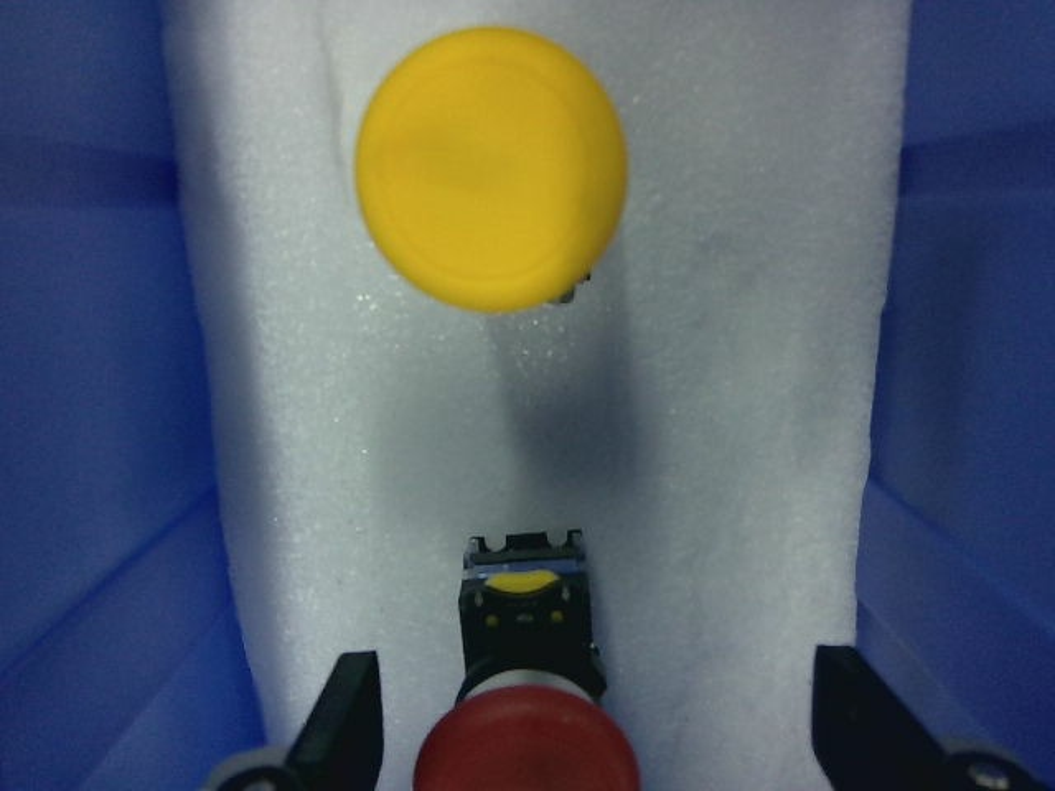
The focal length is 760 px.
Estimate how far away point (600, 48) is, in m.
0.173
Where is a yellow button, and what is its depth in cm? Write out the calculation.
Position in the image: (492, 149)
Opposite edges: (356, 169), (627, 169)
Size in pixels = 627 − 356 = 271 px
Real size ≈ 3.8 cm
Depth = focal length × real size ÷ size in pixels = 760 × 3.8 ÷ 271 = 10.7 cm
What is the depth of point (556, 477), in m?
0.194
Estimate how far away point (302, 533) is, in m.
0.195
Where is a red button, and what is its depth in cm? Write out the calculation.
Position in the image: (515, 737)
Opposite edges: (427, 738), (625, 738)
Size in pixels = 625 − 427 = 198 px
Real size ≈ 3.3 cm
Depth = focal length × real size ÷ size in pixels = 760 × 3.3 ÷ 198 = 12.7 cm
